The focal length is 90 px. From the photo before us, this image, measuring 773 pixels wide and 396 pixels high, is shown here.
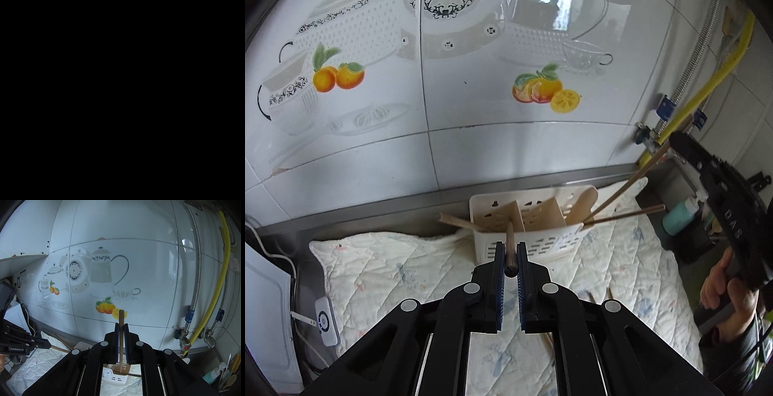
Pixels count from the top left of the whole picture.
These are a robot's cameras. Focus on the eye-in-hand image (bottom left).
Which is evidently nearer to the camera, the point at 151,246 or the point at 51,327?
the point at 151,246

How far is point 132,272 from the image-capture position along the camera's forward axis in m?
0.232

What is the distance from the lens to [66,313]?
0.328 meters

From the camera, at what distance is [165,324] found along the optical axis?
0.855 feet

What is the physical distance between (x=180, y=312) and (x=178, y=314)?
11 millimetres

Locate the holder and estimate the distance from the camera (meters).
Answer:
(114,379), 0.237 meters

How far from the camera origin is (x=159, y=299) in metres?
0.241

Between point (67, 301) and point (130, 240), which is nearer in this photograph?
point (130, 240)

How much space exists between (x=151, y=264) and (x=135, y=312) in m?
0.141

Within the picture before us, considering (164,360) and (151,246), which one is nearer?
(164,360)

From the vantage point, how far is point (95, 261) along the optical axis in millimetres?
238

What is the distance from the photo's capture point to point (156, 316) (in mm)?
259

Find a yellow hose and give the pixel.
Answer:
(223, 275)

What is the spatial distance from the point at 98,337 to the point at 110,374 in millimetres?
150

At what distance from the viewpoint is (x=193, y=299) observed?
0.183 metres

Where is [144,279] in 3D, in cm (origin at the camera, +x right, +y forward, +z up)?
(6.4, 23.1, 6.1)

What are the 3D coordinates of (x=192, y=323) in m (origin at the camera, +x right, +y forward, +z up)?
(0.244, 0.240, -0.072)

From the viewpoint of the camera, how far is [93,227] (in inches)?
7.93

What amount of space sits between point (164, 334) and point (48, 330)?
55.0 centimetres
